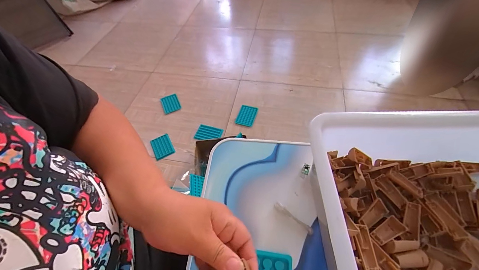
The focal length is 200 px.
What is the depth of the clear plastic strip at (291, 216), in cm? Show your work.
Endpoints: (275, 203), (312, 233)
Physical span ≈ 7.0 cm
Span in pixels = √((312 - 275)² + (233 - 203)²) = 48 px
Distance from the camera = focal length · physical span / span in pixels = 200 · 7.0 / 48 = 29.2 cm
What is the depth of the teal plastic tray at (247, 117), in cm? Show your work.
Endpoints: (249, 105), (242, 125)
Physical span ≈ 11.5 cm
Span in pixels = √((249 - 242)² + (125 - 105)²) = 21 px
Distance from the camera = focal length · physical span / span in pixels = 200 · 11.5 / 21 = 109.5 cm
